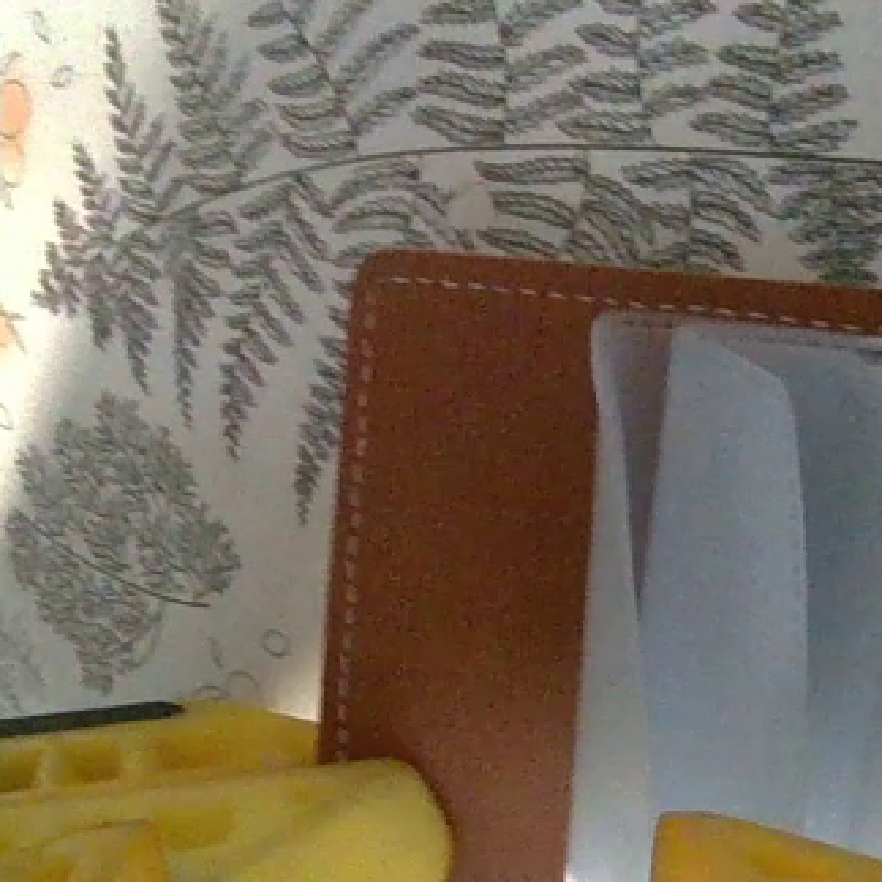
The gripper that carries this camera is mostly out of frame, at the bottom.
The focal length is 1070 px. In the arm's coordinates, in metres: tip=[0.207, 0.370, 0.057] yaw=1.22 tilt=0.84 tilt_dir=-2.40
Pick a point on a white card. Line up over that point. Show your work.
White card: at (690, 605)
Where the gripper would land: (597, 779)
Error right in the image ≈ 0.011 m
Error up in the image ≈ 0.021 m
Image right, in the arm's axes = (cos(yaw), sin(yaw)) = (cos(1.22), sin(1.22)) = (0.344, 0.939)
Image up, in the arm's axes = (-sin(yaw), cos(yaw)) = (-0.939, 0.344)
Move = error right · image right + error up · image up = 0.011 · (0.344, 0.939) + 0.021 · (-0.939, 0.344) = (-0.016, 0.018) m
Goal = tip + move = (0.207, 0.370) + (-0.016, 0.018) = (0.191, 0.388) m
Distance to move = √((-0.016)² + 0.018²) = 0.024 m
Lined up before moving (within 0.02 m)? 0.024 ≥ 0.02, so no
